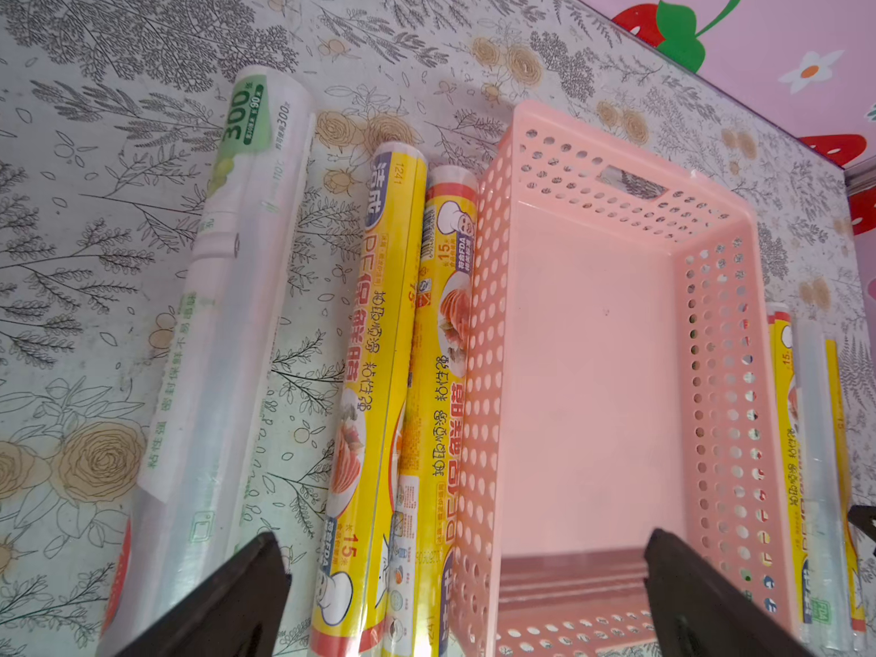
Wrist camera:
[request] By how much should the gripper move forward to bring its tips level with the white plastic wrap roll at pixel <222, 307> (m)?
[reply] Roughly 0.117 m.
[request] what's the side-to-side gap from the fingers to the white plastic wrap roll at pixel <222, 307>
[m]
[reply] Approximately 0.128 m left.
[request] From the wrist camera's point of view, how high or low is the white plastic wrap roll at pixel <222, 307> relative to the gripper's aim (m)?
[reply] Moving 0.009 m up aligns it.
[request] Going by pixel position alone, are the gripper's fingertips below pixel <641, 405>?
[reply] Yes.
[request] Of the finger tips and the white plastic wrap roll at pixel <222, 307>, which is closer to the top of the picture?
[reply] The white plastic wrap roll at pixel <222, 307> is nearer the top of the picture than the finger tips.
